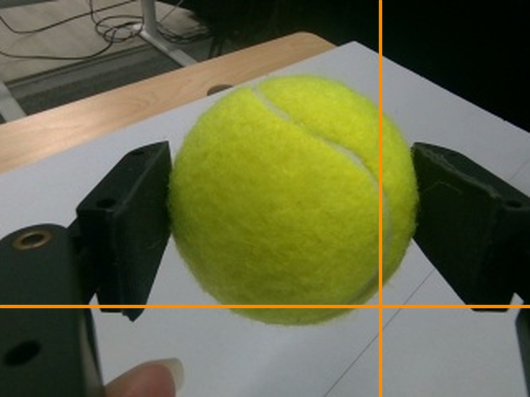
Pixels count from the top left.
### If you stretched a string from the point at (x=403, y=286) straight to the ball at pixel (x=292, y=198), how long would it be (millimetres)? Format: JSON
{"answer_mm": 229}

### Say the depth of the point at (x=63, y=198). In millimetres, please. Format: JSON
{"answer_mm": 296}

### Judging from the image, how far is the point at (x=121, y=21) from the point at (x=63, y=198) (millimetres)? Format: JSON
{"answer_mm": 2041}

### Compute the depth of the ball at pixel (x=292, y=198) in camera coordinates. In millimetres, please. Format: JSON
{"answer_mm": 81}

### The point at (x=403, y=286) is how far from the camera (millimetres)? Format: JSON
{"answer_mm": 275}

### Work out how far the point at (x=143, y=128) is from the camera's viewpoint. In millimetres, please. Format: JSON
{"answer_mm": 370}

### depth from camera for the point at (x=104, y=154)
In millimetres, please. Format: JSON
{"answer_mm": 336}

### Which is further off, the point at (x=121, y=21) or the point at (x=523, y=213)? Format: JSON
{"answer": "point at (x=121, y=21)"}

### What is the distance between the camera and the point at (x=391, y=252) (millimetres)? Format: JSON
{"answer_mm": 91}

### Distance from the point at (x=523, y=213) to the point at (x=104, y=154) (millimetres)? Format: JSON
{"answer_mm": 335}

